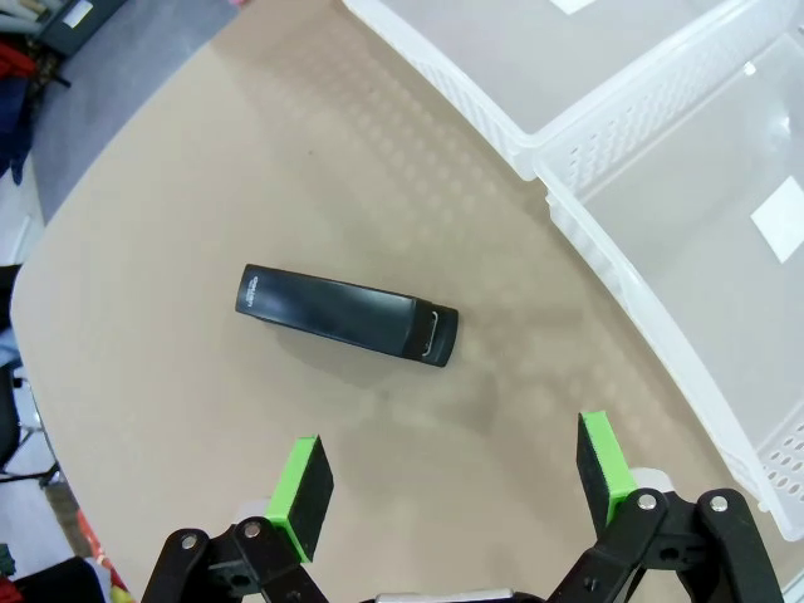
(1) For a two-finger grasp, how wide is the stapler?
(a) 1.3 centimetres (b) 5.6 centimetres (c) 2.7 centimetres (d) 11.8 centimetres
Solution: (c) 2.7 centimetres
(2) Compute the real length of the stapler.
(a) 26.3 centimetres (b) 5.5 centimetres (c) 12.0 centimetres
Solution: (c) 12.0 centimetres
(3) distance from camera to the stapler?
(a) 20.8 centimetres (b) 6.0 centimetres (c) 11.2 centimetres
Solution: (a) 20.8 centimetres
